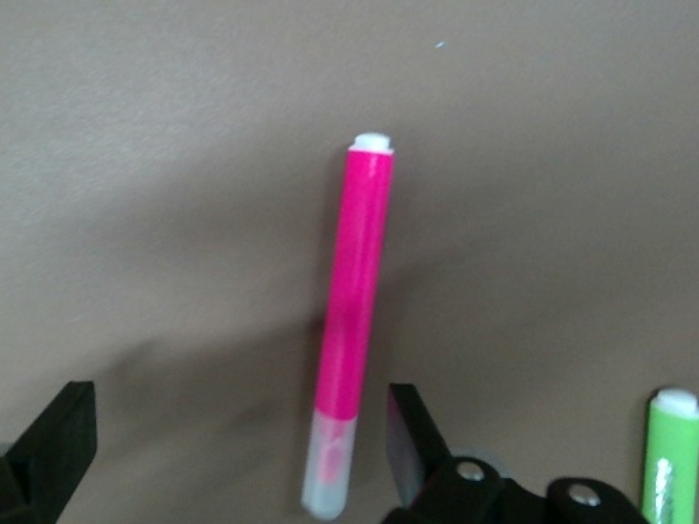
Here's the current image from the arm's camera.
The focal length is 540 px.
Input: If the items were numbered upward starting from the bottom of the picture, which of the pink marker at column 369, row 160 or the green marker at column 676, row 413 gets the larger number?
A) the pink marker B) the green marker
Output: A) the pink marker
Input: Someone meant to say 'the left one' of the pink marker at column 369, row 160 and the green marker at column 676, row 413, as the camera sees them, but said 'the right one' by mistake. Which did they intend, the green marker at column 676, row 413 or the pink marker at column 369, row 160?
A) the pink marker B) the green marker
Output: A) the pink marker
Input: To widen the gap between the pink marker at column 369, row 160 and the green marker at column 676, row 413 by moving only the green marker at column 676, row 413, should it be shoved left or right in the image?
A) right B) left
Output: A) right
